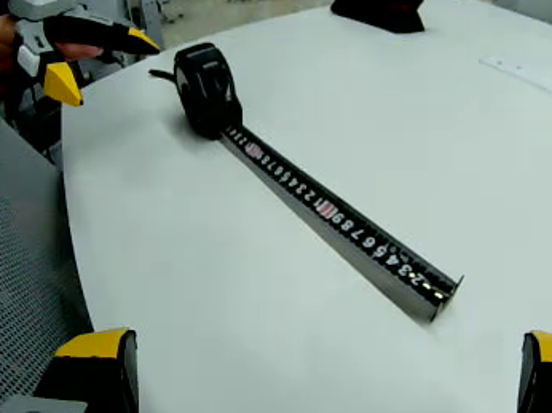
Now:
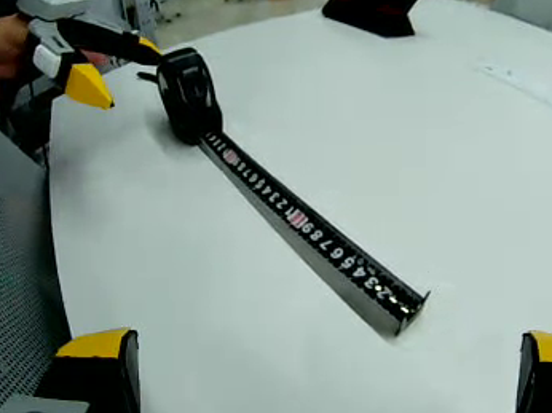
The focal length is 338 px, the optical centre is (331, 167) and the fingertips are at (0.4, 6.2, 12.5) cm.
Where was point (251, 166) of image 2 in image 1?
[275, 159]
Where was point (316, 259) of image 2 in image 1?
[348, 248]
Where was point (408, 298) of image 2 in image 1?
[441, 283]
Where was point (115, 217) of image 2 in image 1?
[132, 214]
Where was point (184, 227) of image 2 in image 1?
[208, 220]
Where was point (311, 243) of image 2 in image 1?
[343, 233]
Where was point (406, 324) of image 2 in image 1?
[441, 309]
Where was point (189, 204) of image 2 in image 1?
[209, 199]
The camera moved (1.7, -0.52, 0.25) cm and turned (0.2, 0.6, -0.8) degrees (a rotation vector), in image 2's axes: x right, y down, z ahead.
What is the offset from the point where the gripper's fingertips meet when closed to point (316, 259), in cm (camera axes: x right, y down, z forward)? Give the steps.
Match in image 1: (348, 248)
Lens distortion: small
With the camera's turn undone = (348, 248) rotated by (-0.2, -0.6, 0.8) degrees = (343, 249)
Disparity in x = 343 - 316 = 27 px
Pixels from centre = 343 - 331 = 12 px
Depth = (focal length · move right - pixels from centre · move ahead) / disparity = (338 · 1.7 - 12 · 0.25) / 27 = (574.6 - 3) / 27 = 571.6 / 27 = 21.2 cm
Right of the camera = (x - centre x) · depth / focal length = (316 - 331) · 21.2 / 338 = -0.9 cm
Down from the camera = (y - centre y) · depth / focal length = (259 - 167) · 21.2 / 338 = 5.8 cm
Offset = (right, down, depth) - fingertips = (-0.9, 5.8, 21.2) - (0.4, 6.2, 12.5) = (-1.3, -0.4, 8.7) cm
Would the fingertips close on that exact spot? no
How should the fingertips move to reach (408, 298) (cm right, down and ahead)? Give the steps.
Match in image 1: (441, 283)
Lens distortion: too large to triangulate
Estimated depth ≈ 17.6 cm
Right of the camera ≈ 4.3 cm
Down from the camera ≈ 7.4 cm
Offset = (right, down, depth) - fingertips = (4.3, 7.4, 17.6) - (0.4, 6.2, 12.5) = (3.9, 1.2, 5.1) cm
Would the fingertips close on that exact spot? no
